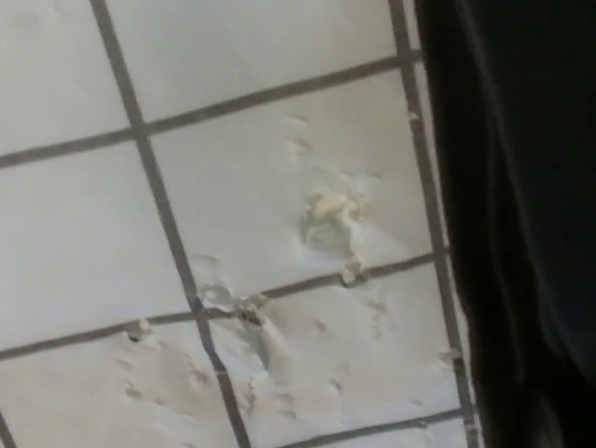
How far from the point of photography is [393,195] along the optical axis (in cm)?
15.2

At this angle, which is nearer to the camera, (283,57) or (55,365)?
(283,57)

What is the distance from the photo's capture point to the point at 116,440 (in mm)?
174

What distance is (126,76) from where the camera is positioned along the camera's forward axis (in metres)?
0.140

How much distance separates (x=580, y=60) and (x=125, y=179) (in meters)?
0.079

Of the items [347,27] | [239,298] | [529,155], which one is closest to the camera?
[529,155]

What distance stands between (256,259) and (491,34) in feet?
0.206

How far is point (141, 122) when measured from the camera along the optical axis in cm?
14.4

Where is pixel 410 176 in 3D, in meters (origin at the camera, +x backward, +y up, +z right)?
(-0.151, 0.009, 0.021)

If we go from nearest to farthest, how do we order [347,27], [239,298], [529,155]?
[529,155], [347,27], [239,298]

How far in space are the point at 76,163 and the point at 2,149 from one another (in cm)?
1.3

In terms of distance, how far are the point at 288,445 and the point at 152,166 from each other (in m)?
0.070

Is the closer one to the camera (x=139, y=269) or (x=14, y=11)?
(x=14, y=11)

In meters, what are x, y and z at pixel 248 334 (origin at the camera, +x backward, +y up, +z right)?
(-0.163, -0.022, -0.010)

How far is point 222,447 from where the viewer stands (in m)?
0.177

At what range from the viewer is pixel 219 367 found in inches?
6.59

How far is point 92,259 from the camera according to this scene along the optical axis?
6.10 inches

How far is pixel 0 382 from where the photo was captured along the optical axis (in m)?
0.166

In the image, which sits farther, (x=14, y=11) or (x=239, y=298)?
(x=239, y=298)

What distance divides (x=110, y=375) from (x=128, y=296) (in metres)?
0.019

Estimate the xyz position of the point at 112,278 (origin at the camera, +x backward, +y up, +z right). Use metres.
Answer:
(-0.157, -0.010, -0.036)

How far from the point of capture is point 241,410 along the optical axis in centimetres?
17.3
